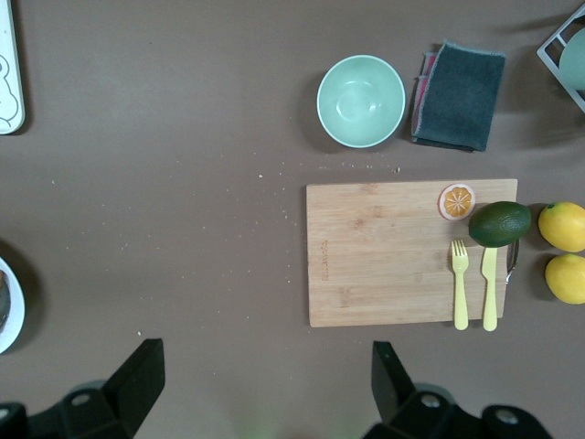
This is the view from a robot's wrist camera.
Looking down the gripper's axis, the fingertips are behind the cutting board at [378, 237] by 394 mm.
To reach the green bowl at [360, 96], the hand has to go right.
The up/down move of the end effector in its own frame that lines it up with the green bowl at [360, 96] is 198 mm up.
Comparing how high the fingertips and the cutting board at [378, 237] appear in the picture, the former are lower.
